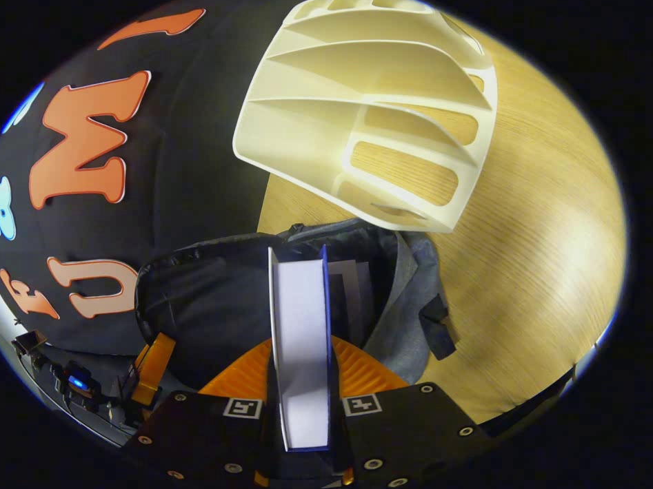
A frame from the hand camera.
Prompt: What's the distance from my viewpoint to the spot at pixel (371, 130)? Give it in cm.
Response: Roughly 28.9 cm.

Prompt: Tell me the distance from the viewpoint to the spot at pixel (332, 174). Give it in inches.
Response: Looks like 12.6 in.

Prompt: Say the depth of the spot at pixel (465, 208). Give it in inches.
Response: The camera is 8.1 in from the spot at pixel (465, 208).

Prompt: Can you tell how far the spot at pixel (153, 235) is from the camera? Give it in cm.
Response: Roughly 45.3 cm from the viewpoint.

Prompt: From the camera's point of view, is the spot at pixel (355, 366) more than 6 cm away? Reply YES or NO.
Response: YES

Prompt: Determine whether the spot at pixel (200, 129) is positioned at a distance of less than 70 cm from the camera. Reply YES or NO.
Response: YES

